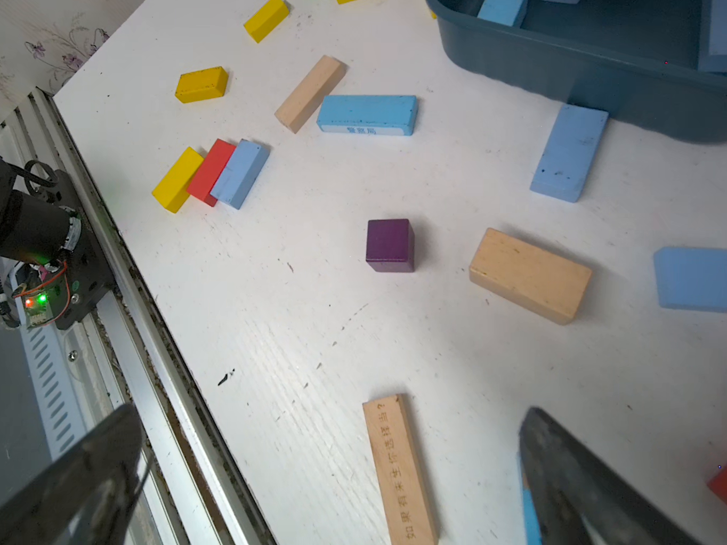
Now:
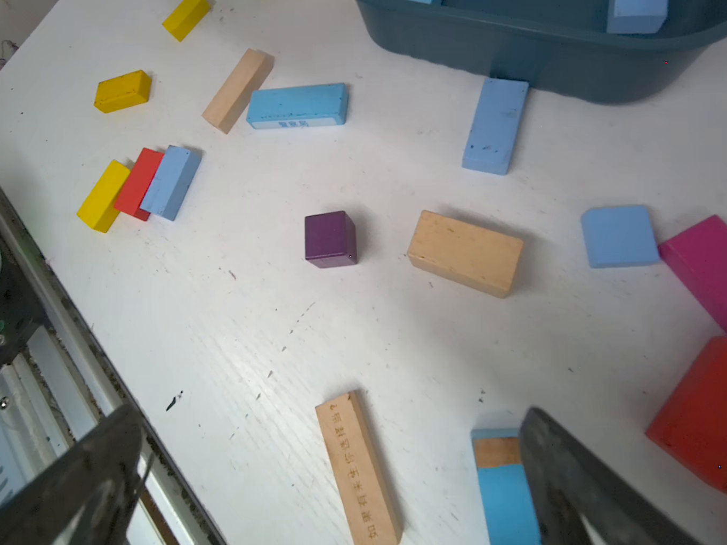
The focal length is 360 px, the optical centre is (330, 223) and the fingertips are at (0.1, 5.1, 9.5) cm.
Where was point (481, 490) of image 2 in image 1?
[524, 512]
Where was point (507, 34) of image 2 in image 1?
[589, 63]
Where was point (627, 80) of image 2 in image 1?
[717, 120]
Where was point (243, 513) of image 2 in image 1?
[283, 493]
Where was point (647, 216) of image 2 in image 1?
out of view
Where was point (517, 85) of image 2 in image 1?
[596, 114]
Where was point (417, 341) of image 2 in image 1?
[468, 355]
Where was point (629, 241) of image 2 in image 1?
[706, 284]
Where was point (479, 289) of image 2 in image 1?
[539, 313]
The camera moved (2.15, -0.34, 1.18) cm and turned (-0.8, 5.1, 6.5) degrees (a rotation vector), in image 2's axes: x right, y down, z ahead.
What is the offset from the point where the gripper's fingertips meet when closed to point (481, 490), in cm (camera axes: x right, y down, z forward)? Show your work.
Match in image 1: (524, 512)
Lens distortion: small
With the camera's turn undone = (524, 512) rotated by (0.8, -5.1, -6.5) degrees = (512, 470)
Parallax in x = 512 - 481 = 31 px
Pixels from centre = 512 - 330 = 182 px
Depth = (focal length × move right - pixels from centre × move ahead) / parallax = (360 × 2.15 - 182 × 1.18) / 31 = (774 - 214.76) / 31 = 559.24 / 31 = 18.0 cm
Right of the camera ≈ 7.6 cm
Down from the camera ≈ 12.5 cm
From the fingertips = (right, down, depth) - fingertips = (7.6, 12.5, 18.0) - (0.1, 5.1, 9.5) = (7.5, 7.4, 8.5) cm
Would the fingertips close on that exact spot? no
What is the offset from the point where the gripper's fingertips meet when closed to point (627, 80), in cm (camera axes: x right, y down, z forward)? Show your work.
Match in image 1: (717, 120)
Lens distortion: small, but non-square pixels can throw off triangulation
Estimated depth ≈ 20.6 cm
Right of the camera ≈ 17.0 cm
Down from the camera ≈ -7.7 cm
From the fingertips = (right, down, depth) - fingertips = (17.0, -7.7, 20.6) - (0.1, 5.1, 9.5) = (16.9, -12.8, 11.1) cm
Would the fingertips close on that exact spot? no
